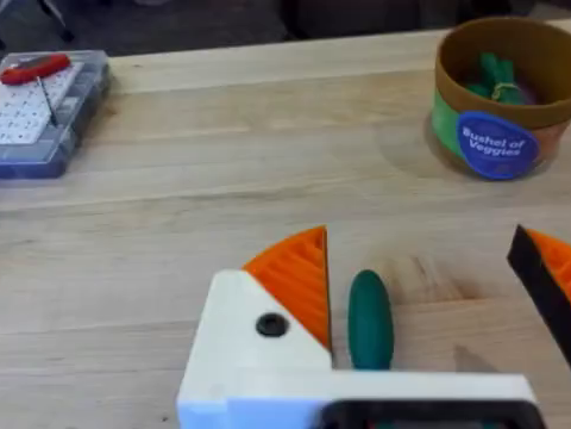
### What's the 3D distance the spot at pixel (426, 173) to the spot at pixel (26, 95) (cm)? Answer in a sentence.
The Euclidean distance from the spot at pixel (426, 173) to the spot at pixel (26, 95) measures 35.1 centimetres.

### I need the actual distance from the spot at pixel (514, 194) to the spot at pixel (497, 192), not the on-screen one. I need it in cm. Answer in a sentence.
The distance from the spot at pixel (514, 194) to the spot at pixel (497, 192) is 1.6 centimetres.

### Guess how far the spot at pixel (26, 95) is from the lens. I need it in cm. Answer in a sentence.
The distance from the camera to the spot at pixel (26, 95) is 39.0 centimetres.

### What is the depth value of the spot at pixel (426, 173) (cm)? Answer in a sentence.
Looking through the camera, the spot at pixel (426, 173) is about 37.4 centimetres away.

